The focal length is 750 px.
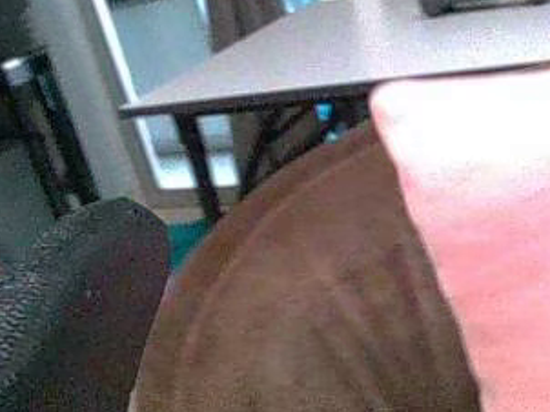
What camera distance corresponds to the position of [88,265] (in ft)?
0.25

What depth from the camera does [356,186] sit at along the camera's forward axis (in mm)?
711

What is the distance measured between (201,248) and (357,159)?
0.18 metres

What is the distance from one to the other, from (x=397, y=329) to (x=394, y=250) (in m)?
0.07

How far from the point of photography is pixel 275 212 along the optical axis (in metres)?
0.71

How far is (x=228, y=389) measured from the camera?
0.67 metres

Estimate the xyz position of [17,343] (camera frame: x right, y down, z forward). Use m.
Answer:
(-0.022, 0.012, 0.067)

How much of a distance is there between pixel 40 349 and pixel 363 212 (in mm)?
643

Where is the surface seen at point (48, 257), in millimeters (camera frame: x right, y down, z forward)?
(-22, 5, 76)

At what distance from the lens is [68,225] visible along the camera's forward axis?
83 millimetres

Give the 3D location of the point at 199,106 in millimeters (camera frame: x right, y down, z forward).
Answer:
(-98, -130, 984)

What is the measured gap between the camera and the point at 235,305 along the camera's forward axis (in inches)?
26.86

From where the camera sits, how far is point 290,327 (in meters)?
0.69

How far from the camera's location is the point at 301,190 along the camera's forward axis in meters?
0.72

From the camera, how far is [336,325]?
0.69m
